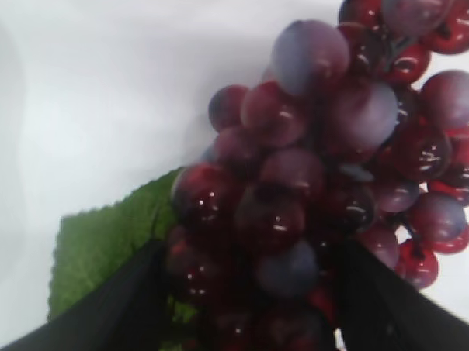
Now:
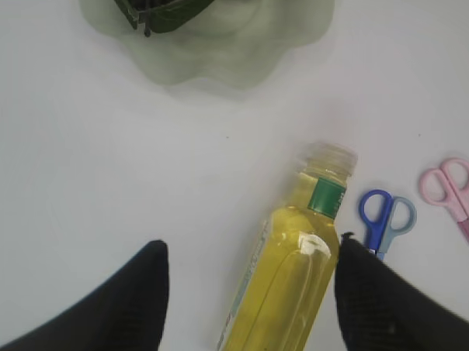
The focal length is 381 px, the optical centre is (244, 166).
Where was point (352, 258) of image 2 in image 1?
on the gripper
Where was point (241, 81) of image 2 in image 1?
out of view
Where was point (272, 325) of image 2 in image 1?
out of view
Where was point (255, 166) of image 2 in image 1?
out of view
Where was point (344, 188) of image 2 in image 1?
out of view
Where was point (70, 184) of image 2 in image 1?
out of view
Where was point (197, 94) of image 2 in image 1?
out of view
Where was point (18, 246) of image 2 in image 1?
out of view
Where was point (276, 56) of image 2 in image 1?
out of view
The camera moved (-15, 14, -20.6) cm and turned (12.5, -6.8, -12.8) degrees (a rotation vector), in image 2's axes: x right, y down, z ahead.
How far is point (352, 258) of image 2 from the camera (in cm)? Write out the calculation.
In image 1: it moves with the camera, so can't triangulate
Depth ≈ 10.2 cm
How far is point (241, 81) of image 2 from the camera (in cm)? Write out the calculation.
In image 1: out of view, so can't triangulate
Depth ≈ 35.8 cm
